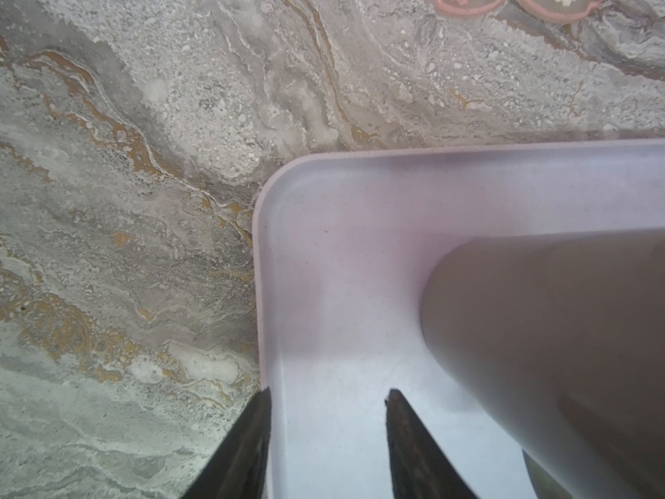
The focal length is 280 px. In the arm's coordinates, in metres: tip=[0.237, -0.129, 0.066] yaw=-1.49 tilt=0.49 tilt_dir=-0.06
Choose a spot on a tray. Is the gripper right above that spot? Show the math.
Tray: at (361, 219)
Going straight down, the gripper lands at: (318, 348)
Offset right in the picture ≈ 0.023 m
Offset up in the picture ≈ 0.064 m
Picture right, in the arm's axes = (cos(yaw), sin(yaw)) = (cos(-1.49), sin(-1.49)) = (0.081, -0.997)
Picture up, in the arm's axes = (-sin(yaw), cos(yaw)) = (0.997, 0.081)
Move = offset right × picture right + offset up × picture up = 0.023 × (0.081, -0.997) + 0.064 × (0.997, 0.081) = (0.066, -0.018) m
New position = tip + move = (0.237, -0.129) + (0.066, -0.018) = (0.303, -0.147) m
Distance to move = √(0.066² + (-0.018)²) = 0.068 m
Lined up (within 0.02 m)? 0.068 ≥ 0.02, so no
